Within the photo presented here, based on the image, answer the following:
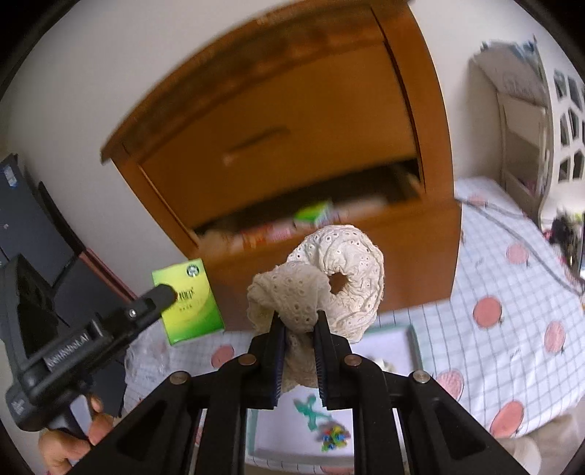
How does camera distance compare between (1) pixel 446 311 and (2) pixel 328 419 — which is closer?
(2) pixel 328 419

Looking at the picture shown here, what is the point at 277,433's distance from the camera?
0.31m

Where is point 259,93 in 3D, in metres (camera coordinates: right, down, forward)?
(-0.037, -0.176, 0.197)

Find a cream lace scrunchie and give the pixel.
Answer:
[329,281]

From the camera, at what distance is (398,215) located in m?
0.25

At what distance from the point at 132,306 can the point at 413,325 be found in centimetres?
41.6

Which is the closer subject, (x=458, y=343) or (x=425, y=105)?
(x=425, y=105)

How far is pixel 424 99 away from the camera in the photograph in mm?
165

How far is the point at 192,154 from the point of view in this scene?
0.853 ft

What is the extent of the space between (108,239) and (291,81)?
4.268 feet

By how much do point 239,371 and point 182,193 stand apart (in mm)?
311

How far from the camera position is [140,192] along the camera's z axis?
30.4 cm

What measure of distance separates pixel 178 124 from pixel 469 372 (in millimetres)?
559

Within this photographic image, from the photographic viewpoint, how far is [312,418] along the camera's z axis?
0.31 metres

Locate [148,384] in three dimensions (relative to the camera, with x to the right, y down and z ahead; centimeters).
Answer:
(-42.6, 38.1, 48.7)

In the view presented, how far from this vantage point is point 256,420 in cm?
33.8

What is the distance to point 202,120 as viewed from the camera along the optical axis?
0.23 meters

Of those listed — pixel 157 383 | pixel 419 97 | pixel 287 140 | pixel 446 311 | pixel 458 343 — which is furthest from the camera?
pixel 157 383
